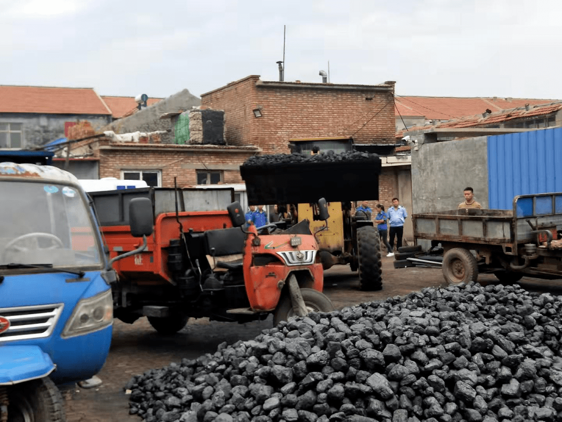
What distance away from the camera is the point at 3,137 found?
1590 inches

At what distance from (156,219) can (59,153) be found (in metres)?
1.94

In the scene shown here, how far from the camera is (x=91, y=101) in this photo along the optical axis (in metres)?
44.8

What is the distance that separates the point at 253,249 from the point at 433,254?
23.5 ft

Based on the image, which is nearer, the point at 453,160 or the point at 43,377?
the point at 43,377

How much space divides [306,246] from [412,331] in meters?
2.55

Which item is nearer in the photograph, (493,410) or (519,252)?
(493,410)

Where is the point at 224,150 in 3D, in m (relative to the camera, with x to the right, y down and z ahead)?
(-2.03, -2.16, 24.02)

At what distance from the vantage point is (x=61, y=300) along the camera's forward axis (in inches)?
191

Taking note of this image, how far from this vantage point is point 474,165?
675 inches

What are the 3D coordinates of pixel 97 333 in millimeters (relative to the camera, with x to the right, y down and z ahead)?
(-1404, 938, 5105)

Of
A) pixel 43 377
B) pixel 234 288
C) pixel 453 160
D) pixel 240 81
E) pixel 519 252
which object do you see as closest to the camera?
pixel 43 377

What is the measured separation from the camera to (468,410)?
4.98 m

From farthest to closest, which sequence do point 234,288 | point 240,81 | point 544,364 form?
1. point 240,81
2. point 234,288
3. point 544,364

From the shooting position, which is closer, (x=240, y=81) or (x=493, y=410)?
(x=493, y=410)

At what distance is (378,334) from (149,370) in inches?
111

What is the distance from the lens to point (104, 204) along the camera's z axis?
9219 mm

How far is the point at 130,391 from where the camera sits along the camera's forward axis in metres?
6.76

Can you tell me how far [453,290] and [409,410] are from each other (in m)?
2.99

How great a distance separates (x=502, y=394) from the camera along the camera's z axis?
17.3ft

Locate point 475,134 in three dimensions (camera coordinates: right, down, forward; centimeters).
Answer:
(604, -238, 2069)

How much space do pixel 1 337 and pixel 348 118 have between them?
24.2 meters

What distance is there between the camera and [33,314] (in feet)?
15.4
